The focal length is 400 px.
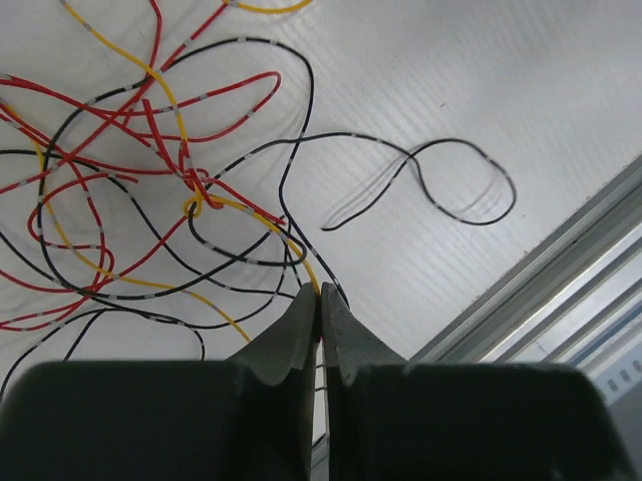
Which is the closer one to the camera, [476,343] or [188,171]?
[188,171]

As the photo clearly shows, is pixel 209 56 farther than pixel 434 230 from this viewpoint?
No

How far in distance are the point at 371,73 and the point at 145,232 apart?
123 millimetres

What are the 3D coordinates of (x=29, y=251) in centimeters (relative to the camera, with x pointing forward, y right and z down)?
(17.3, -12.2, 0.0)

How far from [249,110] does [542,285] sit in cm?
20.0

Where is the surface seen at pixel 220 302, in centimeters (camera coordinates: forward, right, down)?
(20.1, -4.6, 2.7)

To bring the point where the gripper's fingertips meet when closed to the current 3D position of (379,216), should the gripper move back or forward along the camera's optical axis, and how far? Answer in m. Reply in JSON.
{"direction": "forward", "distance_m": 0.047}

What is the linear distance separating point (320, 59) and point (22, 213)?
5.53 inches

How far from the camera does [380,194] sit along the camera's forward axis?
0.191 meters

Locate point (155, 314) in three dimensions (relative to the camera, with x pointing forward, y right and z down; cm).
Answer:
(19.7, -7.7, 3.2)

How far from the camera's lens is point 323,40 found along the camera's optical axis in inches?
6.23

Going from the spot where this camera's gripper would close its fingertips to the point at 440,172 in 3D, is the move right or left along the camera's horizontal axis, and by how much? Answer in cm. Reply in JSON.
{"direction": "right", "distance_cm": 6.7}

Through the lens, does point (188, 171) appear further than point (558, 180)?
No

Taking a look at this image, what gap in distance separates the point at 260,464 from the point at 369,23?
0.539ft

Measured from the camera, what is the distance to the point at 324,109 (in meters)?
0.170

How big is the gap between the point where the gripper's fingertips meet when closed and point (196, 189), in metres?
0.070

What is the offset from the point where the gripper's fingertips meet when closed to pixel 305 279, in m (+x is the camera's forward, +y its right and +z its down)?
(0.054, -0.001, -0.002)

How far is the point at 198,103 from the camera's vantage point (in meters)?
0.160

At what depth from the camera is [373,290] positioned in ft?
0.703

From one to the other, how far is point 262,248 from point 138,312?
6.9 centimetres

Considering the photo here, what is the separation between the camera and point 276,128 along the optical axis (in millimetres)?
170

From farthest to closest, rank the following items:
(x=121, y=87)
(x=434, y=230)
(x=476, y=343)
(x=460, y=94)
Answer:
(x=476, y=343), (x=434, y=230), (x=460, y=94), (x=121, y=87)

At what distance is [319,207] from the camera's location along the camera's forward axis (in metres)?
0.188

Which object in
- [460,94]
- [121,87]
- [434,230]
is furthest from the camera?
[434,230]

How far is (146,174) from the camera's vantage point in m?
0.168

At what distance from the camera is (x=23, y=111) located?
151 millimetres

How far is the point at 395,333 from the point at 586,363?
15.4 cm
